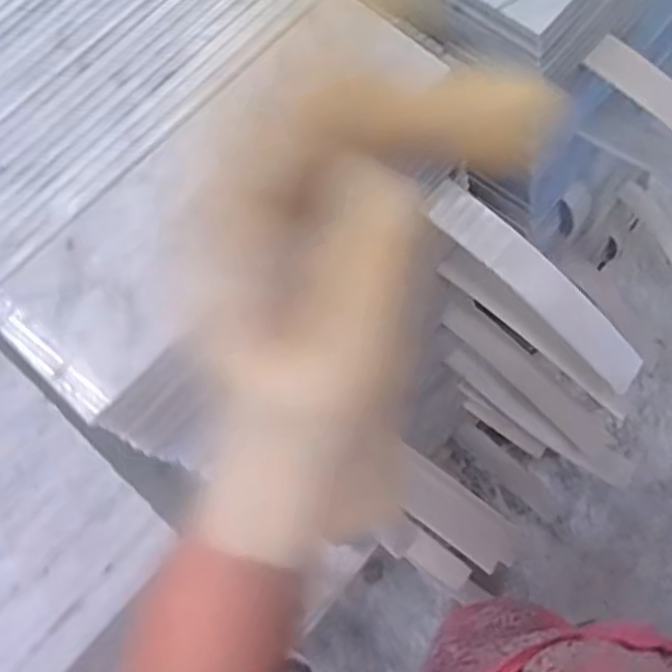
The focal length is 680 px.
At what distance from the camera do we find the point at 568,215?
0.761 meters

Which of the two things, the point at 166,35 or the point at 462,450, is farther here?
the point at 462,450

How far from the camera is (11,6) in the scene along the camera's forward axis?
18.97 inches

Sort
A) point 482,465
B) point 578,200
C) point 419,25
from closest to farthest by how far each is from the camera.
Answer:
point 419,25 → point 578,200 → point 482,465

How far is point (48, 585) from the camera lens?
2.937 ft

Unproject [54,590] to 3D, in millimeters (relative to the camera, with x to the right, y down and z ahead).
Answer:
(-341, 311, 895)

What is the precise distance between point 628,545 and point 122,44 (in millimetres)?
1145

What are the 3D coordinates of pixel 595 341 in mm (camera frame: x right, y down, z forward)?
(203, 4, 517)

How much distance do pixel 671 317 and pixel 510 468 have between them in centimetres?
44.6

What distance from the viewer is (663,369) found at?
1.283 meters

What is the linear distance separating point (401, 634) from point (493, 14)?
107.1 centimetres

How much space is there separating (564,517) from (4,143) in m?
1.101

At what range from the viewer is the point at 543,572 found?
124.0cm

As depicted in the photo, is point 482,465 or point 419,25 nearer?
point 419,25

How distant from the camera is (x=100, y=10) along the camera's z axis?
0.472 meters

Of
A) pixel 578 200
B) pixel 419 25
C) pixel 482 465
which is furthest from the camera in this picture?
pixel 482 465

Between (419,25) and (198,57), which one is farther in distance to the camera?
(419,25)

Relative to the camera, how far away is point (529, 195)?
66.4 centimetres

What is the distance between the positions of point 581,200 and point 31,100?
1.894 ft

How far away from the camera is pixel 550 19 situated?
0.472 meters

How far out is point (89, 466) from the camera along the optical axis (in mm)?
930

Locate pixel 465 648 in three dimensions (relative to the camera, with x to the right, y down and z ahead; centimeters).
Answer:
(12.1, 28.4, 63.3)

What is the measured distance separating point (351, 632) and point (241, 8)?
105.9 centimetres
